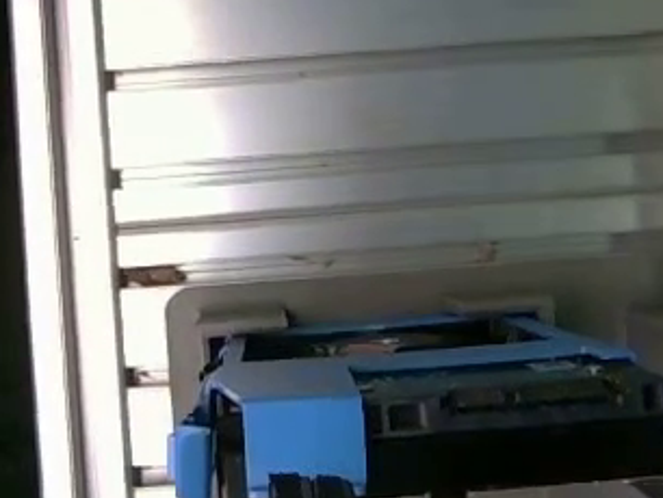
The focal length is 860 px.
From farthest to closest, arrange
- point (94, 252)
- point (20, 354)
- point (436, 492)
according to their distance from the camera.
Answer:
1. point (20, 354)
2. point (94, 252)
3. point (436, 492)

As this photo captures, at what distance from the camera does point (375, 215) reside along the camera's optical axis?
1.138 ft

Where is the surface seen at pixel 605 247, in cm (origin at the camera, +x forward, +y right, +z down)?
(35.4, 10.9, -0.1)

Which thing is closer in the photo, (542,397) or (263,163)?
(542,397)

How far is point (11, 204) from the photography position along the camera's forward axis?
1.130 meters

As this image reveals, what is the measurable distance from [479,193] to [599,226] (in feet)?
0.163

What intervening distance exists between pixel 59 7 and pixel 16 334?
88.7 centimetres

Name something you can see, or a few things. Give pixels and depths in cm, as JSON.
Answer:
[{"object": "blue-railed dark disk", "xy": [460, 412], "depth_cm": 19.5}]

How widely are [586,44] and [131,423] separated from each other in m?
0.238

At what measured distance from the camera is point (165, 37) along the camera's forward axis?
0.336 meters

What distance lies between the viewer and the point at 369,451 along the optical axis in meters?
0.192

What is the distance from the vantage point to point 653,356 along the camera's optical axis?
1.059ft

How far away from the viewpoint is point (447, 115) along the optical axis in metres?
0.347

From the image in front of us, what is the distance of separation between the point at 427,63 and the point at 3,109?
925mm

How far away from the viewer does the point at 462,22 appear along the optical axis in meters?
0.345

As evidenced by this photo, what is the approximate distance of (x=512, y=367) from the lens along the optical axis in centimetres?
21.5

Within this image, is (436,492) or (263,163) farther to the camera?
(263,163)

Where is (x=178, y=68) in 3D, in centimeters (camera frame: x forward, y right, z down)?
(33.8, -6.2, -7.3)
